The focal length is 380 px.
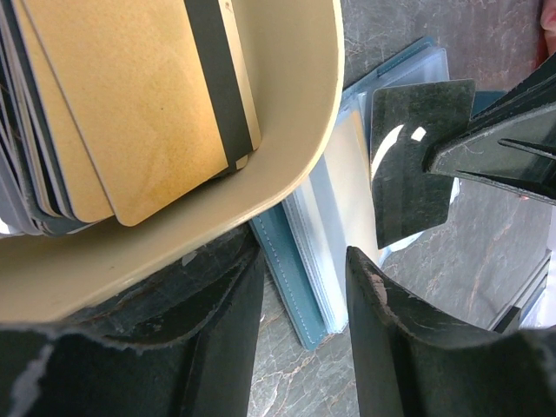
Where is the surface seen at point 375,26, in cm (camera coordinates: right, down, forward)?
(4.8, -8.9, 18.0)

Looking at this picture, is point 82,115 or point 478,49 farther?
point 478,49

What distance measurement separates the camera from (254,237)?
0.151 m

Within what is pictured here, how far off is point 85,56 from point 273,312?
0.125 meters

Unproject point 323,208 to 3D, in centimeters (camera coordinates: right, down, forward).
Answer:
(2.0, 0.0, 15.9)

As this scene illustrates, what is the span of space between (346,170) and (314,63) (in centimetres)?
6.8

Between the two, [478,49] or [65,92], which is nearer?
[65,92]

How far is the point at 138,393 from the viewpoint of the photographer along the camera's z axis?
0.162 feet

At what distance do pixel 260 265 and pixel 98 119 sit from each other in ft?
0.267

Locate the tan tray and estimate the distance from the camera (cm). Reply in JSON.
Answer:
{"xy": [301, 148], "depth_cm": 10.5}

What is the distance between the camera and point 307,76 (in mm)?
107

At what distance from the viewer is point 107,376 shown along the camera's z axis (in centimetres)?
4.2

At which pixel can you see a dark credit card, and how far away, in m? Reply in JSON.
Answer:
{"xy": [419, 165], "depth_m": 0.193}

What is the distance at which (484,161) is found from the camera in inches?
7.36

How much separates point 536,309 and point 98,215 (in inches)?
29.12

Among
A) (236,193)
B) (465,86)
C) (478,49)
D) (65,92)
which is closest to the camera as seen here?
(65,92)

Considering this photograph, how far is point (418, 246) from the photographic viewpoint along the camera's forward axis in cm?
25.3

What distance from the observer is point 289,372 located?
18.2 cm

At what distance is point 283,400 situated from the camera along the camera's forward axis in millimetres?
182
